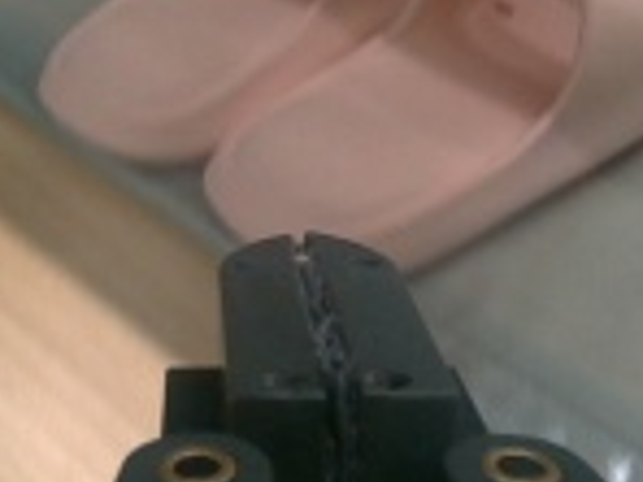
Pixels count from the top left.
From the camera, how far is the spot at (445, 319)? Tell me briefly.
Roughly 331 millimetres from the viewpoint.
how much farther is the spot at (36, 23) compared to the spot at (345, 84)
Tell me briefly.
Close to 71 millimetres.
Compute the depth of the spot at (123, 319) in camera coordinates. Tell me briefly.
I'd say 329 millimetres.
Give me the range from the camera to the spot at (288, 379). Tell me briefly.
It's about 83 millimetres away.
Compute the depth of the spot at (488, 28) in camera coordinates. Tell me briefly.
Somewhere near 409 millimetres.
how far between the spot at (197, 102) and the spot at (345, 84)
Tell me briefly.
approx 57 millimetres
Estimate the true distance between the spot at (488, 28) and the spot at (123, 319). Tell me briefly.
I'd say 199 millimetres.
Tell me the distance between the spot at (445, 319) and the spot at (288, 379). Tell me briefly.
Just about 252 millimetres.
